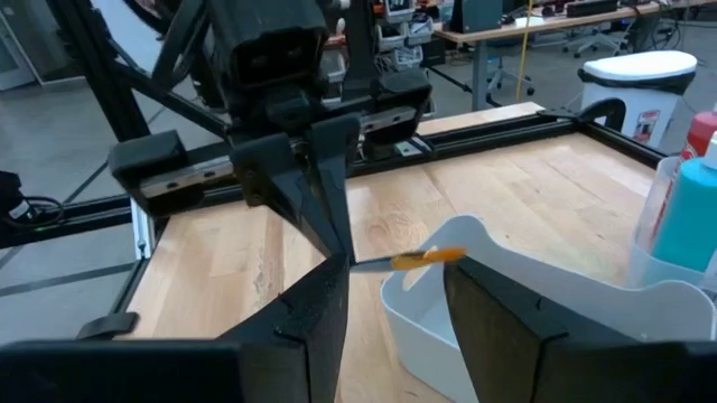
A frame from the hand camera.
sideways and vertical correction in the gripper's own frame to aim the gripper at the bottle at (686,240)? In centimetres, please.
Right: 23.3 cm and down: 6.4 cm
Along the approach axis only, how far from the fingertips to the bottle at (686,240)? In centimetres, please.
14.7 cm
